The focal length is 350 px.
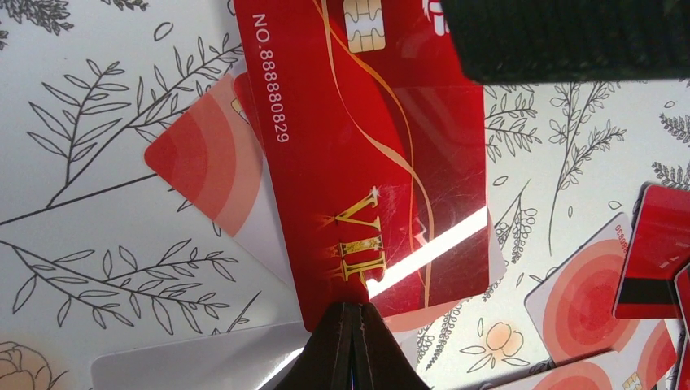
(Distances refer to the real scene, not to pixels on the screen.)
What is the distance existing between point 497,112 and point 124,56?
0.097m

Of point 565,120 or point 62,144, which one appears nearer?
point 62,144

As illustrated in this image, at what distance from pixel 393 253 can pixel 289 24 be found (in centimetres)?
6.3

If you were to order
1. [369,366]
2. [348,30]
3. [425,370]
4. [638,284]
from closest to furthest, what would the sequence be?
[369,366], [348,30], [425,370], [638,284]

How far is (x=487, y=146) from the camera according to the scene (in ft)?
0.348

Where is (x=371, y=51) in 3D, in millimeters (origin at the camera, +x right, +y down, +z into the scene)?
(6, -34, 85)

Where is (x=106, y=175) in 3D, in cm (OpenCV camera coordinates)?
(-5.2, -0.4, 7.6)

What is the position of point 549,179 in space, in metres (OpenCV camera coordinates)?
(0.068, -0.005, 0.116)

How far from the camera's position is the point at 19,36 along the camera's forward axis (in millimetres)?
67

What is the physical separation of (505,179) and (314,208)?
62 millimetres

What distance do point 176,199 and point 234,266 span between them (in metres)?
0.021

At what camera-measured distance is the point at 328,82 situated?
83 mm

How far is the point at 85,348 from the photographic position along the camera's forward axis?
0.080 meters

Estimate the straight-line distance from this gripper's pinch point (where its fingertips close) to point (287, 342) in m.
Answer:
0.019

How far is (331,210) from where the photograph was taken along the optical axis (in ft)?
0.295

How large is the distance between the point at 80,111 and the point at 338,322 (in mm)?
71

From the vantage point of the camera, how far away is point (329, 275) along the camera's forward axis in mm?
93

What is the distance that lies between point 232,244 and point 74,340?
4.0cm

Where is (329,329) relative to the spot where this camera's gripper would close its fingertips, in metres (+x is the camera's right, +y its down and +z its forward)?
(-0.005, -0.005, -0.020)

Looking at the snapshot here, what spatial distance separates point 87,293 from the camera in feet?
0.257

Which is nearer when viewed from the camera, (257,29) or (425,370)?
(257,29)

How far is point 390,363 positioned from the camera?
0.061 m

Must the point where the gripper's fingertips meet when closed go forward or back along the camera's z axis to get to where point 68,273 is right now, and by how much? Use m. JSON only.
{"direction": "back", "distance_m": 0.019}

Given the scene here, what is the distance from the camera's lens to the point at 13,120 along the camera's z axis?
0.227ft

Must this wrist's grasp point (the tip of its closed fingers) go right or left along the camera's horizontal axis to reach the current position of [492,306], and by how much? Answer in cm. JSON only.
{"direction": "right", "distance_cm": 4.7}

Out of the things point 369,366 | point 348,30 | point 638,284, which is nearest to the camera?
point 369,366
